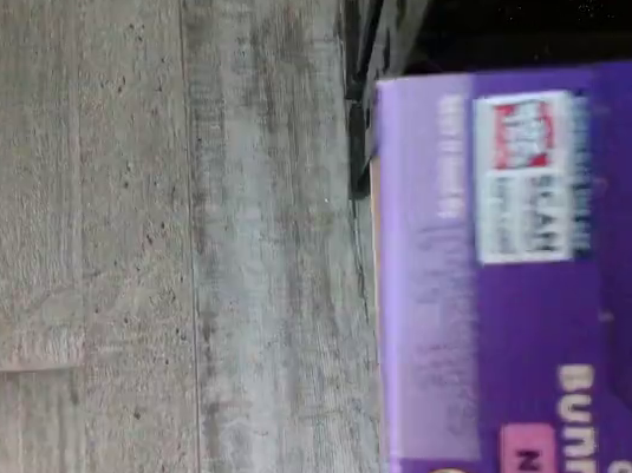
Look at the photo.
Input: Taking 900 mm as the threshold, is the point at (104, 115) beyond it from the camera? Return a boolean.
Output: false
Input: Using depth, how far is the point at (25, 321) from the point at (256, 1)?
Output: 208 mm
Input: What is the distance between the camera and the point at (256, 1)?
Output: 390 mm
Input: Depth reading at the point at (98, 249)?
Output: 374 mm
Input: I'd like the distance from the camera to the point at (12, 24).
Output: 385 mm
